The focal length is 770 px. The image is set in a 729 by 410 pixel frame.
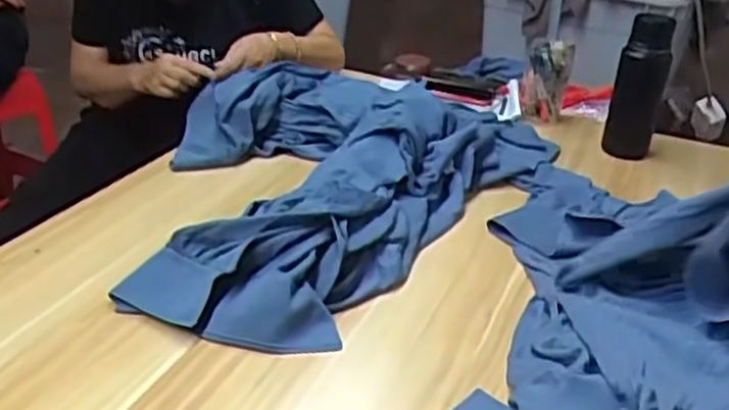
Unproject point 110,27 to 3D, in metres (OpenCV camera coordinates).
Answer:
(-0.443, -0.311, 1.346)

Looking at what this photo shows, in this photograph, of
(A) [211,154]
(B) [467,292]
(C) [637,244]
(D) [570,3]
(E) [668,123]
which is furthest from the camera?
(D) [570,3]

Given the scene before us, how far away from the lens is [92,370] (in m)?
0.759

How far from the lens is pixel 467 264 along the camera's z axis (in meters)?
0.981

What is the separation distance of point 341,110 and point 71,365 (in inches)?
23.67

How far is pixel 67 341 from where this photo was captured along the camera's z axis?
0.798m

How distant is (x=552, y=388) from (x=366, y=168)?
424mm

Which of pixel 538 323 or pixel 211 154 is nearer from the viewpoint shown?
pixel 538 323

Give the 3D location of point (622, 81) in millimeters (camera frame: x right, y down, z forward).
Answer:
(427, -206, 1276)

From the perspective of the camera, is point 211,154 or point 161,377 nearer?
point 161,377

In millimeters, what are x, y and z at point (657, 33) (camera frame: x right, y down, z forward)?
(475, -279, 1251)

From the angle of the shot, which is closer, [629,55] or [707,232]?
[707,232]

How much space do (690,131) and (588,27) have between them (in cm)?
89.7

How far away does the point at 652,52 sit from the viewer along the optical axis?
1259 millimetres

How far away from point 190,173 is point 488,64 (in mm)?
919

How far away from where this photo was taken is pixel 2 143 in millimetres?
2115

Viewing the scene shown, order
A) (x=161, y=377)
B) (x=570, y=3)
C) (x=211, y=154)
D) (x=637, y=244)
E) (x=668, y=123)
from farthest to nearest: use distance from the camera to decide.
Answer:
(x=570, y=3), (x=668, y=123), (x=211, y=154), (x=637, y=244), (x=161, y=377)

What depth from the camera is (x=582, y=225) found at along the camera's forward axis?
40.06 inches

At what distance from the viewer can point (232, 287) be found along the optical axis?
829 mm

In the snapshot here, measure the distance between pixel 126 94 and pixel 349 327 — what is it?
0.793m

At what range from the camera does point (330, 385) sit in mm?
761

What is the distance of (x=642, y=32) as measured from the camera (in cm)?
124.4

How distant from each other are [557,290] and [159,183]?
1.885 ft
